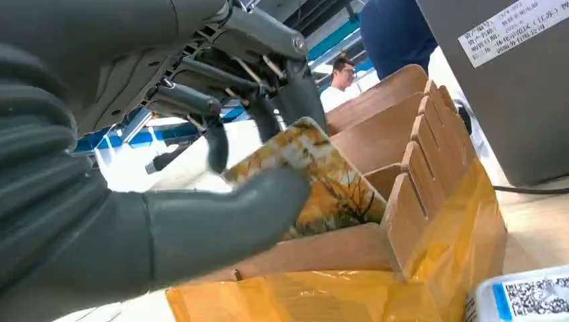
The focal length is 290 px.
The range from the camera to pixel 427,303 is 9.7 centimeters.
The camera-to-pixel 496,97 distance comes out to 24.7 centimeters.
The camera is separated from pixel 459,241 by 13.6 centimeters.
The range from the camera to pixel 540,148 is 25.4 centimeters.
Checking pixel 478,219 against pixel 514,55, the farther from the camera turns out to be pixel 514,55.
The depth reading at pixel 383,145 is 20.7 centimeters.
